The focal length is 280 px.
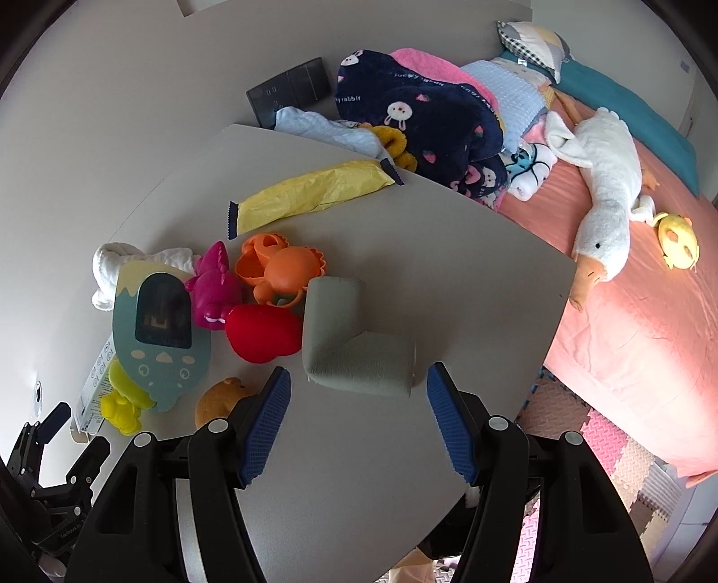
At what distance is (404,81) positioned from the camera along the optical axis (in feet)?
1.091

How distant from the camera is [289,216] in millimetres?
221

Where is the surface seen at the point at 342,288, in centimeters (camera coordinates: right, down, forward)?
(-0.9, -0.7, 14.6)

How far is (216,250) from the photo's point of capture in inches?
7.08

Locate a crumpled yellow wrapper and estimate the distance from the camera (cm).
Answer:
(313, 192), 20.6 cm

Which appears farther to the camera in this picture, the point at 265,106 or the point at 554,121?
the point at 554,121

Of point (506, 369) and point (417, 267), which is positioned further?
point (417, 267)

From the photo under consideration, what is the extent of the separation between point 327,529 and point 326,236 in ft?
0.675

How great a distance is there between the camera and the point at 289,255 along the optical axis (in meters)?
0.171

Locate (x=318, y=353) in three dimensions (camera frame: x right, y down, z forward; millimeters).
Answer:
(-20, 26, 137)

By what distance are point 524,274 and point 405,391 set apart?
0.409ft

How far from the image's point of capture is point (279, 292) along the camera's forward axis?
0.545ft

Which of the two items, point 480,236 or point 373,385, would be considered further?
point 480,236

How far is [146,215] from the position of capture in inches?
10.82

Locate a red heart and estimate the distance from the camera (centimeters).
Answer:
(265, 332), 14.0 centimeters

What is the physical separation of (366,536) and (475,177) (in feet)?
1.455

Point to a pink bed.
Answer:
(637, 340)

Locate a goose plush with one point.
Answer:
(605,189)

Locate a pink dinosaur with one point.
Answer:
[215,287]

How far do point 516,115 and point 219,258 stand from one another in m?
0.702

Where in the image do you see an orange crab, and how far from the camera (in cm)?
[278,268], 16.8 cm

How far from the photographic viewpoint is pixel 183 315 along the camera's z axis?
166 mm

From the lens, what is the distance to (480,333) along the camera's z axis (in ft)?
0.531
